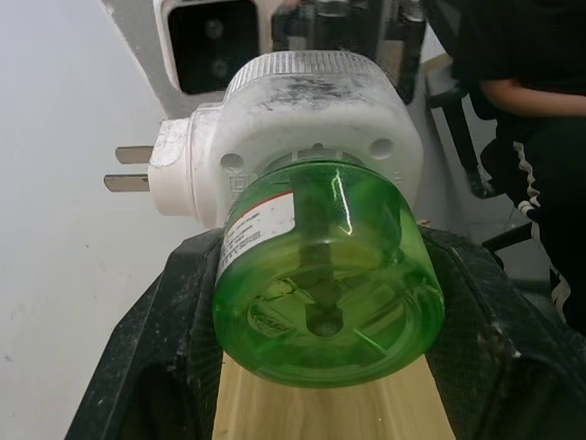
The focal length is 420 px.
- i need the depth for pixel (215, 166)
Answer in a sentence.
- The depth of pixel (215, 166) is 9.7 centimeters.
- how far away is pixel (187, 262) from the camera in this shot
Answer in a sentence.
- From the viewpoint of this photo, pixel (187, 262) is 7.5 centimeters away.
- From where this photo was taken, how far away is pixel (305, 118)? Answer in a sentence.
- From the look of it, pixel (305, 118) is 9.0 centimeters from the camera.
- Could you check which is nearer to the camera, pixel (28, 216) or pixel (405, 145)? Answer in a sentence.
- Between pixel (28, 216) and pixel (405, 145), the one closer to the camera is pixel (405, 145).
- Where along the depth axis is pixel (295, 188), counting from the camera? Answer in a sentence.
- From the viewpoint of this photo, pixel (295, 188) is 7.7 centimeters away.
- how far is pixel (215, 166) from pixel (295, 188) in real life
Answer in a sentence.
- Pixel (215, 166) lies at a distance from pixel (295, 188) of about 2.8 centimeters.
